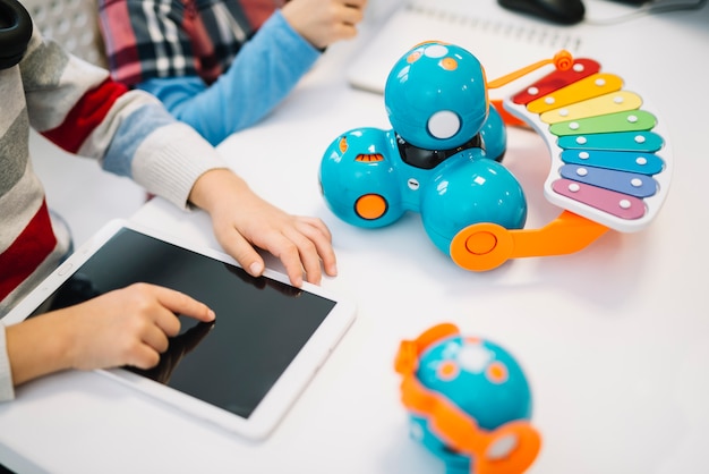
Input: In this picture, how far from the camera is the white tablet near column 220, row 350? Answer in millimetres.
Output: That's 754mm.
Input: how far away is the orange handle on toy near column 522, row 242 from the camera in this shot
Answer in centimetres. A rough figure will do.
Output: Close to 80cm.
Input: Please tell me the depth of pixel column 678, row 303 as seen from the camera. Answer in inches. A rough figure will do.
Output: It's 31in away.
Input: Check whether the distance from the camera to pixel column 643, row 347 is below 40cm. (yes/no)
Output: No
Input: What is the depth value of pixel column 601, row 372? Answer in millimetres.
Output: Roughly 746mm from the viewpoint.
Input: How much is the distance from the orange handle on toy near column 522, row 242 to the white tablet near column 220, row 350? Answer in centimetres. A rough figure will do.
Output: It comes to 25cm.
